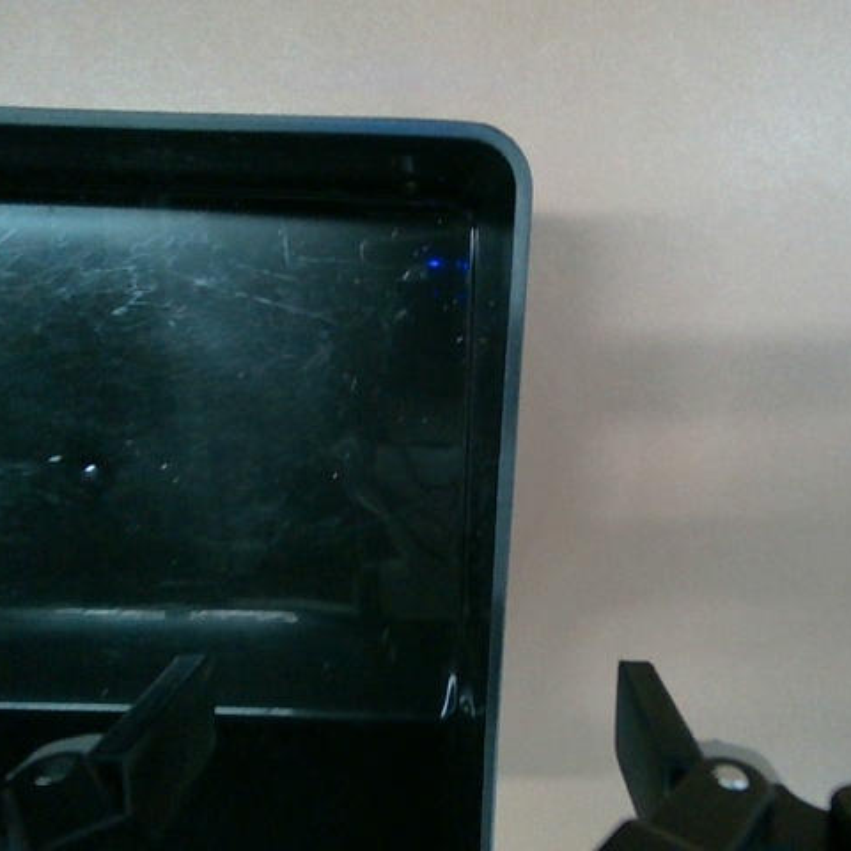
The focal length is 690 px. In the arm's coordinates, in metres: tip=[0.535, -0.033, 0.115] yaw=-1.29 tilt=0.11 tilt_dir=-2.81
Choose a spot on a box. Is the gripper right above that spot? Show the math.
Box: at (208, 350)
Going straight down, the gripper lands at: (435, 507)
Error right in the picture ≈ -0.086 m
Error up in the picture ≈ 0.066 m
Picture right, in the arm's axes = (cos(yaw), sin(yaw)) = (cos(-1.29), sin(-1.29)) = (0.277, -0.961)
Picture up, in the arm's axes = (-sin(yaw), cos(yaw)) = (0.961, 0.277)
Move = error right × picture right + error up × picture up = -0.086 × (0.277, -0.961) + 0.066 × (0.961, 0.277) = (0.040, 0.101) m
Target = tip + move = (0.535, -0.033) + (0.040, 0.101) = (0.575, 0.068) m
Distance to move = √(0.040² + 0.101²) = 0.109 m
Lined up (within 0.02 m)? 0.109 ≥ 0.02, so no
